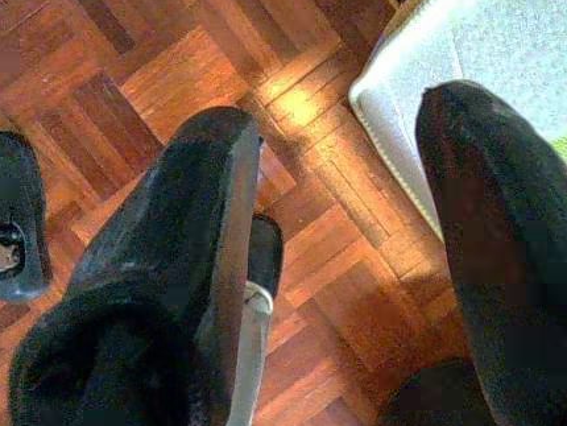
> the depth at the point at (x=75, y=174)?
69.5 cm.
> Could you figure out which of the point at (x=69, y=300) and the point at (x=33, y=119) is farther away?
The point at (x=33, y=119).
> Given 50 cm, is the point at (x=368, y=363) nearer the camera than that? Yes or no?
No.
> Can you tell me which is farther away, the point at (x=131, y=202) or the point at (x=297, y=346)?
The point at (x=297, y=346).
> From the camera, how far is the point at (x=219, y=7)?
65.7 cm.
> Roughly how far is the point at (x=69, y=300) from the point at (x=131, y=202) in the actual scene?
1.4 cm.
